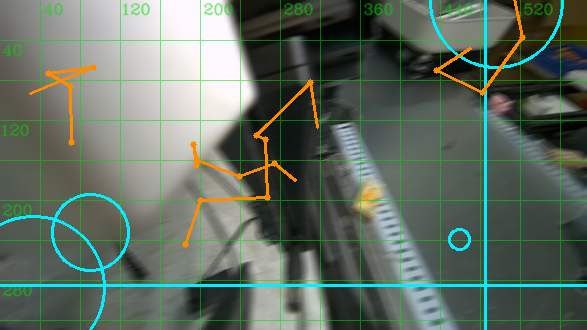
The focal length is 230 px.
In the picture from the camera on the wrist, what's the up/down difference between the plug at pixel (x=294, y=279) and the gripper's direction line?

0.002 m down

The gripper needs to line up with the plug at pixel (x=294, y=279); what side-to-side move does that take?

0.004 m to the right

